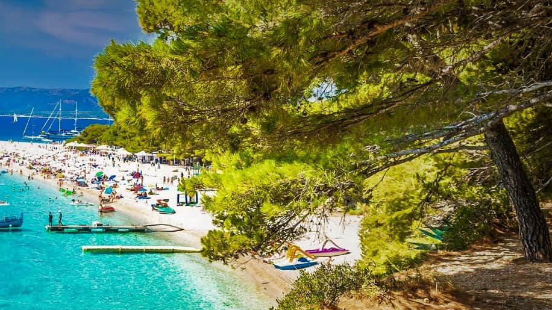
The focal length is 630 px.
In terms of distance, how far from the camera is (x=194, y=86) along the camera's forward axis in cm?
641

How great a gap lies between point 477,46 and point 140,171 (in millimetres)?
55995

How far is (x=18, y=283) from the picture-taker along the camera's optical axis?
1009 inches

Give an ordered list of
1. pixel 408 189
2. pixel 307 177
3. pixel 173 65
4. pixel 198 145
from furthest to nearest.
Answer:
pixel 408 189
pixel 307 177
pixel 198 145
pixel 173 65

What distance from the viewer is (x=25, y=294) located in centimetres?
2408

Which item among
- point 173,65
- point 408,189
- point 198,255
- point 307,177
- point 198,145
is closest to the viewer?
point 173,65

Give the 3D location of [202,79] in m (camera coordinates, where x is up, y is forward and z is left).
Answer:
(0.74, 6.19, 0.74)

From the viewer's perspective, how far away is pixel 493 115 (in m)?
8.80

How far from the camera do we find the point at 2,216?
42.3m

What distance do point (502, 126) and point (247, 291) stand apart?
16098mm

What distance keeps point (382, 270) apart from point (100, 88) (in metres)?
7.93

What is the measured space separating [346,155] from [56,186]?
56381mm

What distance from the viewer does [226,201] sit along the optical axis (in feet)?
27.9

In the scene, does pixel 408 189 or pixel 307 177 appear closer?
pixel 307 177

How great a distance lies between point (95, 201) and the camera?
50863mm

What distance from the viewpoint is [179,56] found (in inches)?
238

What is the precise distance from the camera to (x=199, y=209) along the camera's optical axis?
1795 inches

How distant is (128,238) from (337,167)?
29.4 metres

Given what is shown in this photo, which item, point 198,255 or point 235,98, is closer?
point 235,98

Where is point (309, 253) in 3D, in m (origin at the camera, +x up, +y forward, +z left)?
(-4.30, 27.67, -1.39)

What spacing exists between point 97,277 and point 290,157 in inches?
847

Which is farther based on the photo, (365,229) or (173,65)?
(365,229)

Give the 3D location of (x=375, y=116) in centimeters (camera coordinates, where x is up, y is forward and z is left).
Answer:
(43, 760, -111)
